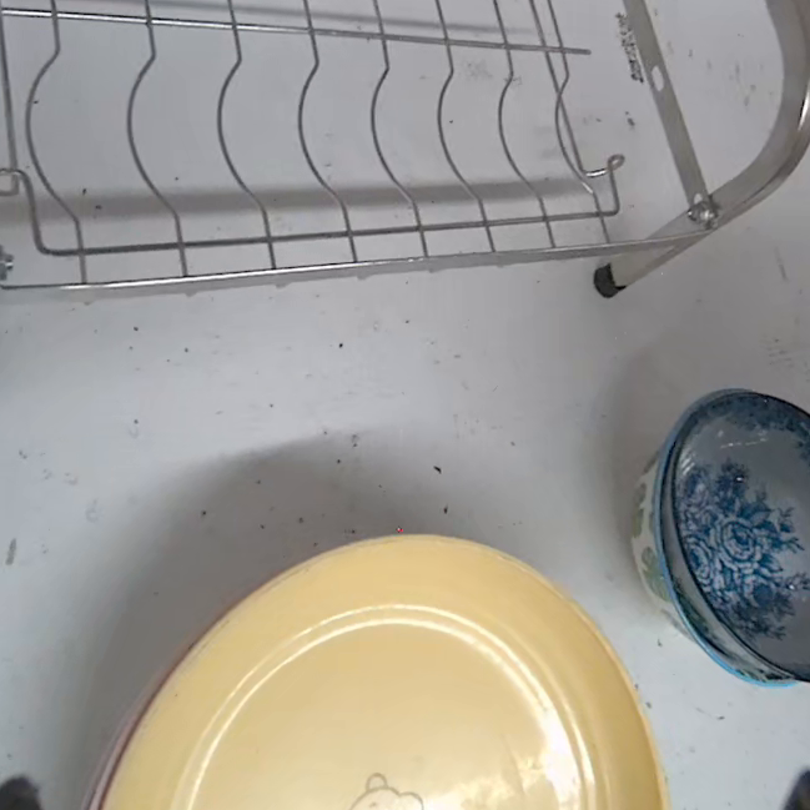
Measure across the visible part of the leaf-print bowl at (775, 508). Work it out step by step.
Actual size ≈ 12.2 cm
Edges: (759, 679), (778, 398)
Size in the image = √((778 - 759)² + (679 - 398)²) = 282 px
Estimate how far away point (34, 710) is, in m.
0.283
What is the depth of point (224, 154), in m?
0.374
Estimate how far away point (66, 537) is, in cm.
30.3
